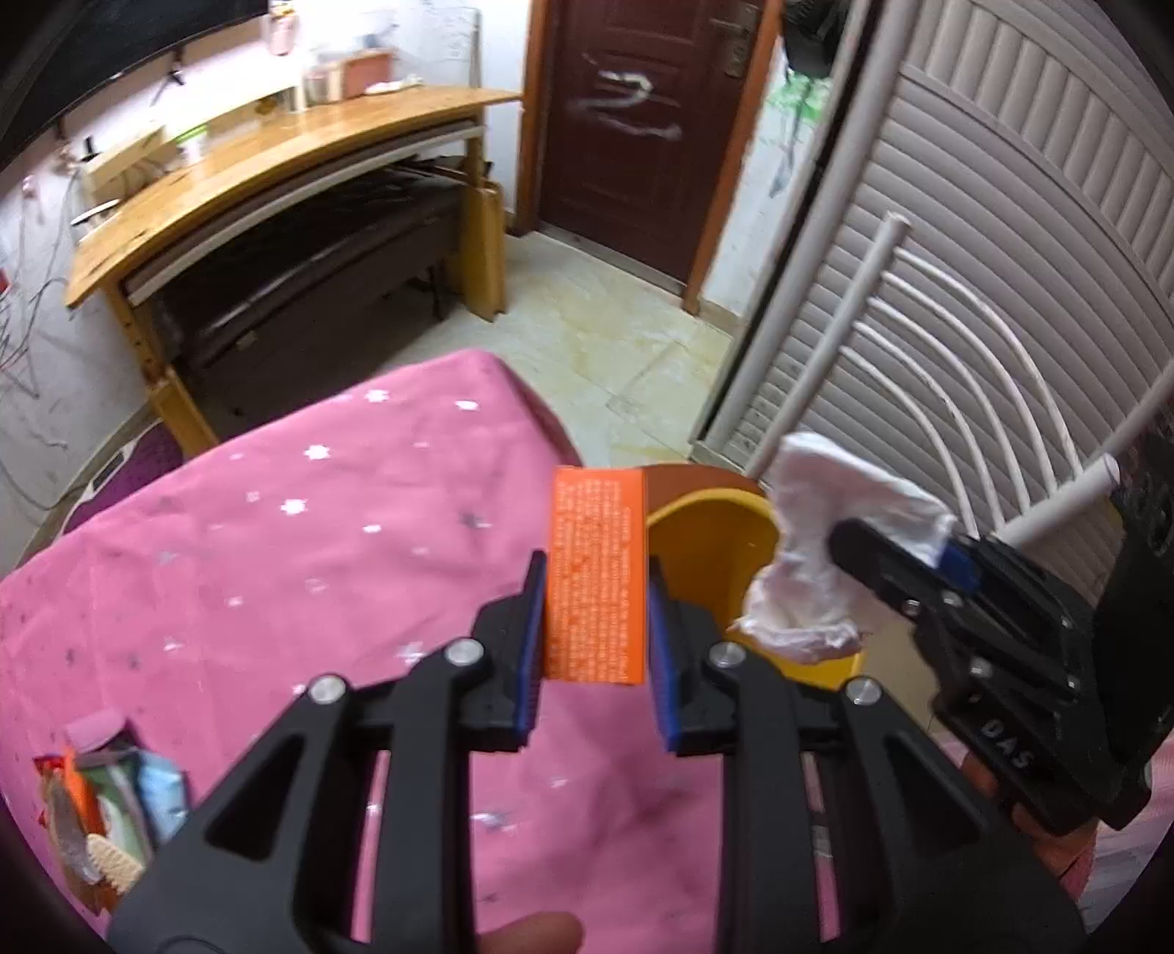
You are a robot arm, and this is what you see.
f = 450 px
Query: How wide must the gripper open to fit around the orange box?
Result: 23 mm
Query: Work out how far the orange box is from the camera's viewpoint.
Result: 103 mm
